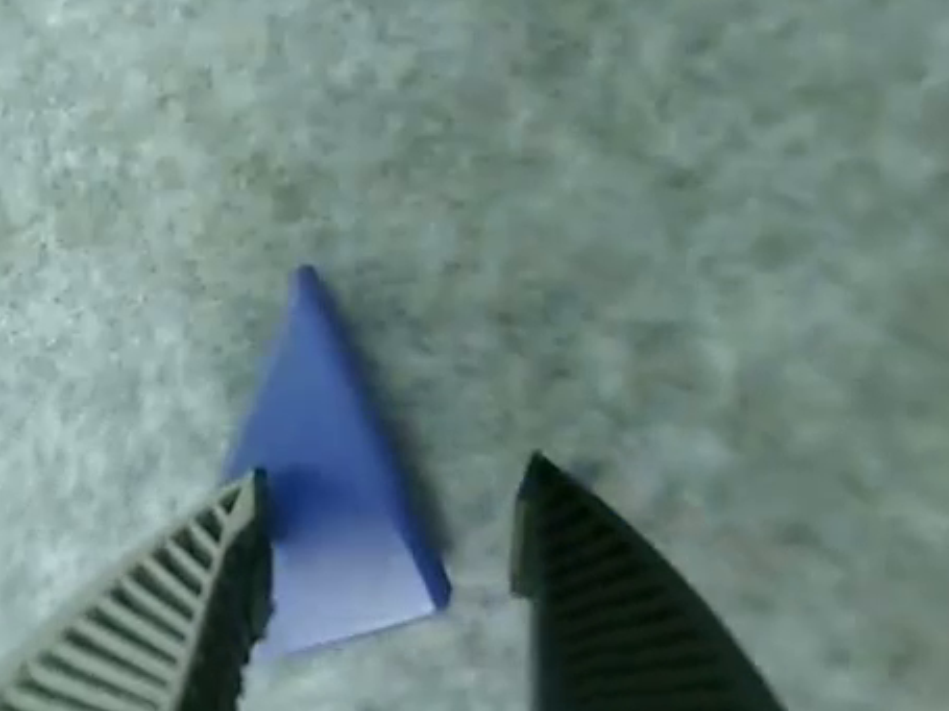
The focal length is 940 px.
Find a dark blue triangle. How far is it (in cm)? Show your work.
Pixel: (326, 474)
Endpoints: (287, 316), (361, 635)
Span in pixels = sqrt((361 - 287)**2 + (635 - 316)**2) = 327 px
Real span ~ 4.3 cm
Distance from the camera = focal length * real span / span in pixels = 940 * 4.3 / 327 = 12.4 cm
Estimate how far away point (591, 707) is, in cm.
8.2
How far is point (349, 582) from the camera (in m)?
0.12
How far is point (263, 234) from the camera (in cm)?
12.5
